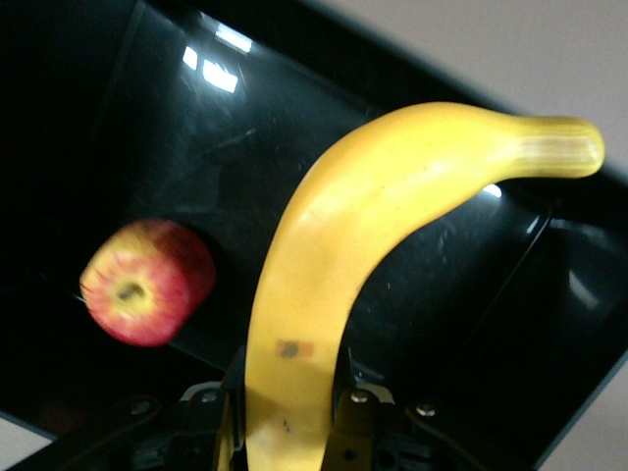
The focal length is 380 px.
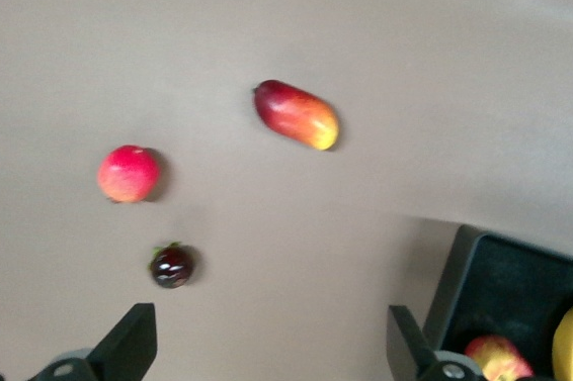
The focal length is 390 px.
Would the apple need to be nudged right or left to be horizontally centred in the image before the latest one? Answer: right
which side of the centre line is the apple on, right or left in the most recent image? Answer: right
